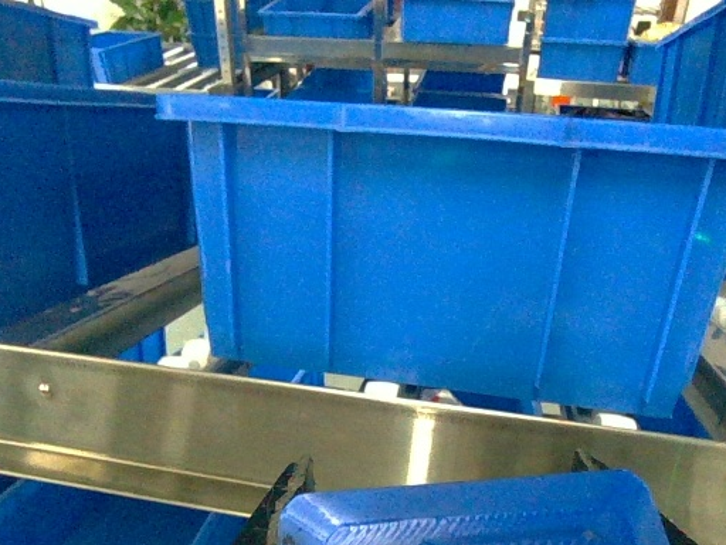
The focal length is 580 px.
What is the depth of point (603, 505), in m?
0.068
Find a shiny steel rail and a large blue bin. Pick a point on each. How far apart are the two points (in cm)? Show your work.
Shiny steel rail: at (202, 440), depth ≈ 34.3 cm
Large blue bin: at (413, 254), depth ≈ 33.9 cm
Offset across the image ≈ 16.8 cm
Depth offset = 34.3 − 33.9 = 0.4 cm
Straight-line distance = √(offset across the image² + depth offset²) = √(16.8² + 0.4²) = 16.8 cm
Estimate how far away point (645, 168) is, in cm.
29.9
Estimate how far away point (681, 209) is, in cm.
30.5
